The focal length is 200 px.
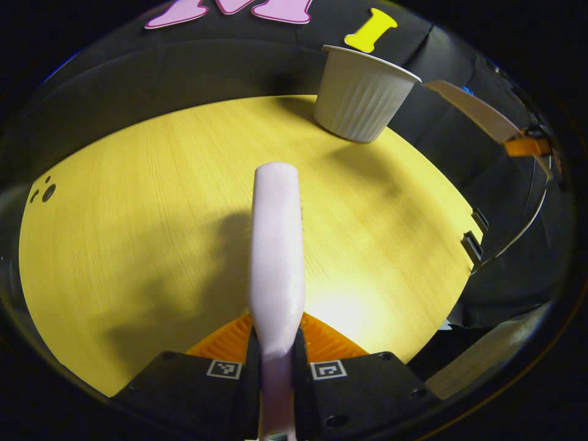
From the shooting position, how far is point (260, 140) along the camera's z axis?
28.4 centimetres

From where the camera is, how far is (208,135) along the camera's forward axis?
0.878 ft

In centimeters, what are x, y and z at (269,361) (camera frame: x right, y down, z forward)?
(-1.2, 9.3, 8.6)

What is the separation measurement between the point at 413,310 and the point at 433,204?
23.6 cm

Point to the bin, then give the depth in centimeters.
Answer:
(360, 98), 25.5 centimeters

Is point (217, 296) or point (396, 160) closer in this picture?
point (217, 296)

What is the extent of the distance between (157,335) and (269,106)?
477 mm

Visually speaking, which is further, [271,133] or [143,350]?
[271,133]

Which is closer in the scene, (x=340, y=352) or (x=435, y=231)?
(x=340, y=352)

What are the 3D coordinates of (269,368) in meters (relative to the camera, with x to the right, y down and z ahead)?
(-0.011, 0.099, 0.083)

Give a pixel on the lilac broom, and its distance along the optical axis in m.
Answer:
[276, 245], 0.115 m

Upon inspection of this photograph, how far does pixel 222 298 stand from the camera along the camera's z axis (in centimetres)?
16.4

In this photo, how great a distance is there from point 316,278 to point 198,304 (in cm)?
12.3

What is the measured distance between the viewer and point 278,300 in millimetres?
102

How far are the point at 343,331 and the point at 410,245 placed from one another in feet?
0.55

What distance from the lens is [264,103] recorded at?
358 mm

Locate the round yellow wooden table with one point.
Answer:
[139,214]

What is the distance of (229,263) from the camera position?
7.24 inches

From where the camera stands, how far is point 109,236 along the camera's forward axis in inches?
6.00

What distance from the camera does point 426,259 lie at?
0.805 feet
